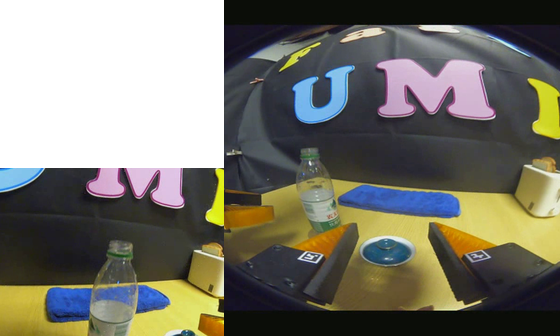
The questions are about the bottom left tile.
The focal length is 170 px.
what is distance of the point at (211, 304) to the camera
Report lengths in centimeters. 50.4 centimeters.
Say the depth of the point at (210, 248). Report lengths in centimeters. 65.3 centimeters.
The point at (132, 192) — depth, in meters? 0.492 meters.
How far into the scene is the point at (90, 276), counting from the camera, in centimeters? 56.2 centimeters.
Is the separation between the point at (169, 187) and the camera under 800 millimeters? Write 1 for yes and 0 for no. 1
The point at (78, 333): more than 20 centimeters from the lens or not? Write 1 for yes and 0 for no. 1
